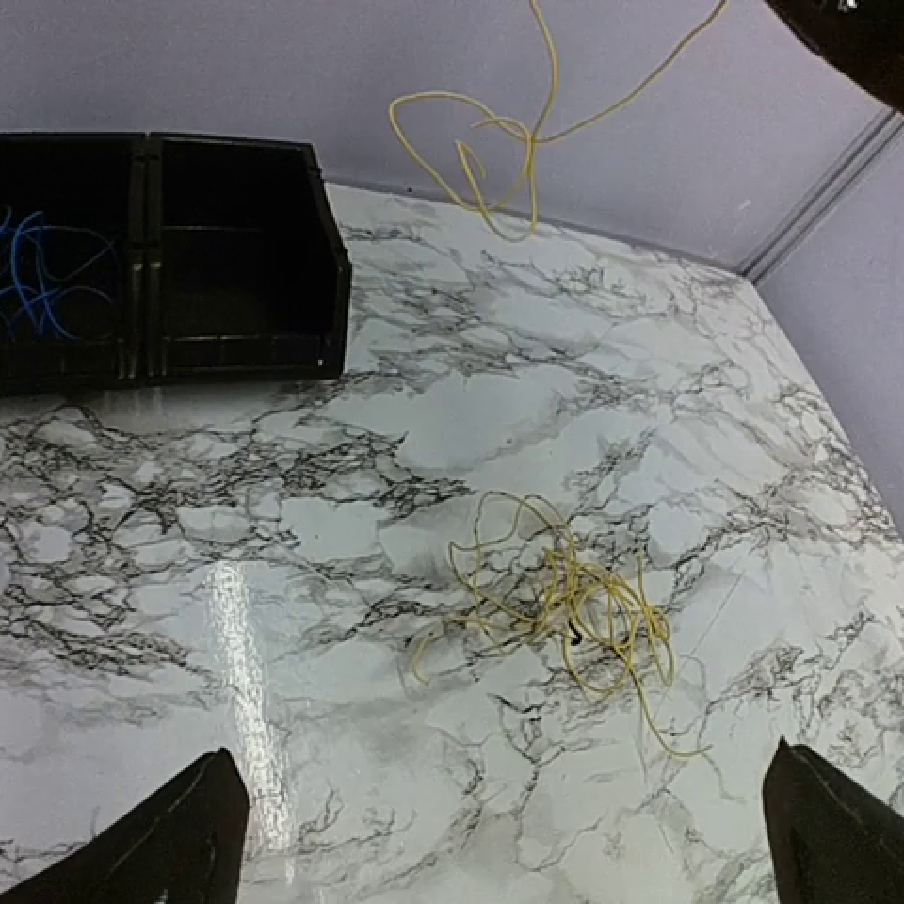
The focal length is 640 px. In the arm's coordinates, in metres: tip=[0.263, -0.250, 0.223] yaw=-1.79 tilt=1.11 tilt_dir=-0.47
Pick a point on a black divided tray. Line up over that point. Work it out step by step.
Black divided tray: pixel (59, 262)
Spot straight below the gripper: (294, 826)
Offset right in the picture ~ -0.225 m
Offset up in the picture ~ 0.302 m
Picture right, in the arm's axes = (cos(yaw), sin(yaw)) = (cos(-1.79), sin(-1.79)) = (-0.217, -0.976)
Picture up, in the arm's axes = (-sin(yaw), cos(yaw)) = (0.976, -0.217)
Move = offset right * picture right + offset up * picture up = -0.225 * (-0.217, -0.976) + 0.302 * (0.976, -0.217) = (0.344, 0.154) m
Target = tip + move = (0.263, -0.250) + (0.344, 0.154) = (0.607, -0.096) m
Distance to move = sqrt(0.344**2 + 0.154**2) = 0.377 m
Already lined up (within 0.02 m)? 0.377 >= 0.02, so no
